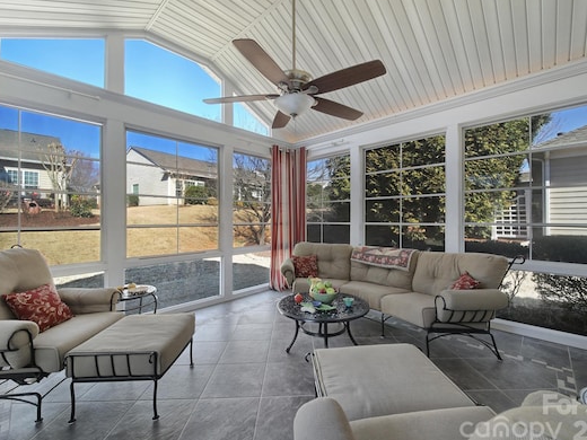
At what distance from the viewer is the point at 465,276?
2.82m

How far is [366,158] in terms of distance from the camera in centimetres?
466

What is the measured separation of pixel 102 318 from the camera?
2.28 meters

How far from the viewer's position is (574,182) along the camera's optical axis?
2.84 meters

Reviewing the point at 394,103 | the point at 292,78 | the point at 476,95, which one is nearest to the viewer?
the point at 292,78

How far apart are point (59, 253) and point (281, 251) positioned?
315 centimetres

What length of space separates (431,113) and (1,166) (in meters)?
4.91

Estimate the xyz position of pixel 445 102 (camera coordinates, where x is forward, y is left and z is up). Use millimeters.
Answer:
(3550, -1969, 1528)

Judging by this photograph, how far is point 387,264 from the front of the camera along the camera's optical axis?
141 inches

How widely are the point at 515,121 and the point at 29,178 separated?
17.6 ft

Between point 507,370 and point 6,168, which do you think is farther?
point 6,168

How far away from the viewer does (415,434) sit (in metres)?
1.04

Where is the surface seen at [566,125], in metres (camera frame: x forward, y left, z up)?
(2.87, -2.88, 0.99)

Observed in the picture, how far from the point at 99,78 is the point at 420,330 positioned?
188 inches

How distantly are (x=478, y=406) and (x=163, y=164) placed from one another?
161 inches

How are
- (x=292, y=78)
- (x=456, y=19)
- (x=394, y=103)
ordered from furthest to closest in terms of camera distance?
(x=394, y=103) > (x=456, y=19) > (x=292, y=78)

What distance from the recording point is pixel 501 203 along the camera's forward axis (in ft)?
10.7

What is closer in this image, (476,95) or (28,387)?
(28,387)

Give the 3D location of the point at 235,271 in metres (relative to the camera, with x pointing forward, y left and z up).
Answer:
(4.76, 0.99, -0.88)

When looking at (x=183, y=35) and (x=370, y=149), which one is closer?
(x=183, y=35)

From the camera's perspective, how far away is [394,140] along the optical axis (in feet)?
13.7

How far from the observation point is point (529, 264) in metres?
3.01

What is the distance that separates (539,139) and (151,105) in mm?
4636
